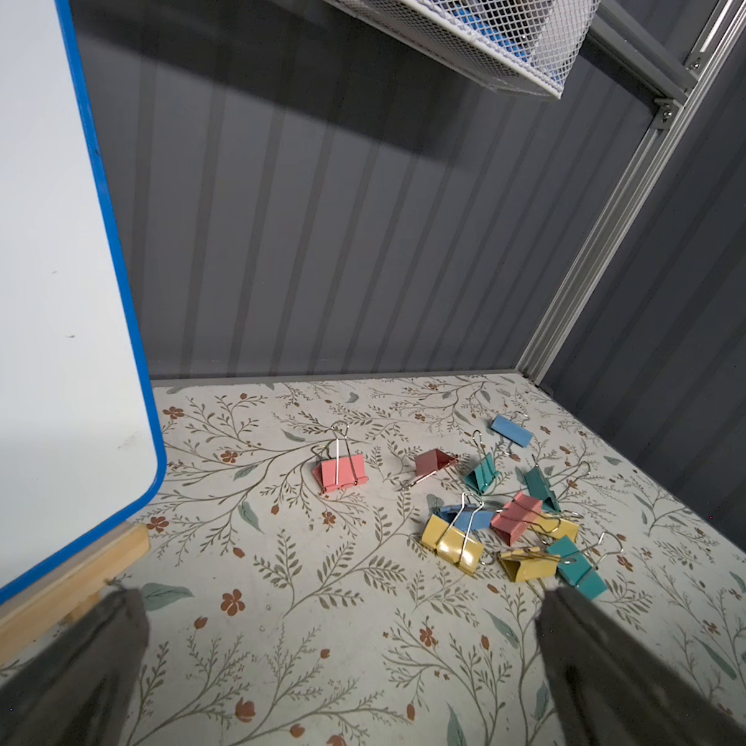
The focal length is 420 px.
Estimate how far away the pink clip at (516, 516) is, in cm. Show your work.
Actual span ≈ 5.1 cm
Endpoints: (499, 536), (533, 498)
Apparent span = sqrt((533 - 499)^2 + (536 - 498)^2) = 51 px
Distance = focal length * actual span / apparent span = 420 * 5.1 / 51 = 42.0 cm
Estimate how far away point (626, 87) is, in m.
0.572
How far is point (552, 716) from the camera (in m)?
0.285
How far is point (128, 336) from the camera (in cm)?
20.9
